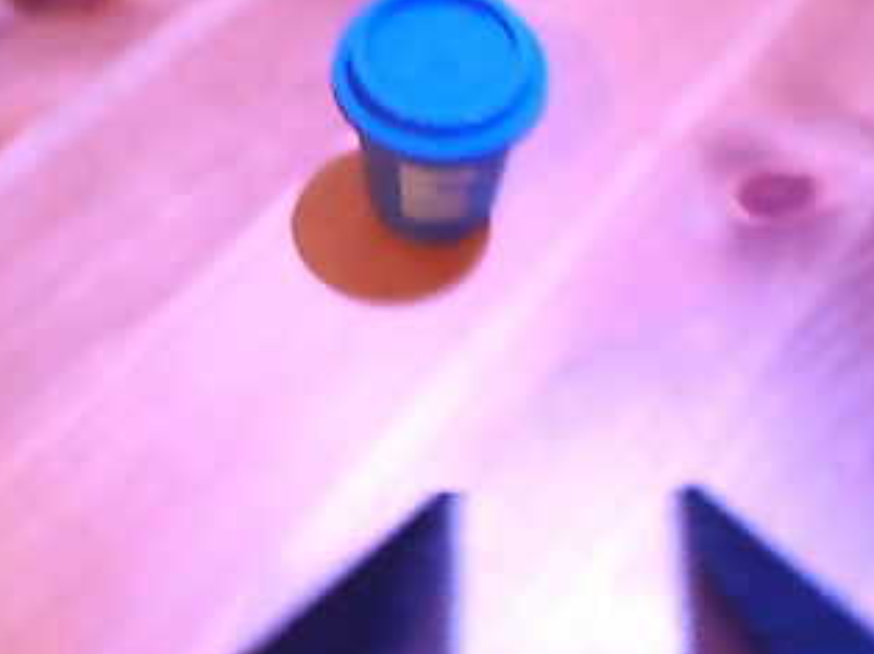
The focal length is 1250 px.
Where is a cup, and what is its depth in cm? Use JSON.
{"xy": [438, 73], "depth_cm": 21.0}
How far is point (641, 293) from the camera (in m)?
0.238
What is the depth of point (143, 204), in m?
0.237
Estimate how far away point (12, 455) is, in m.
0.209
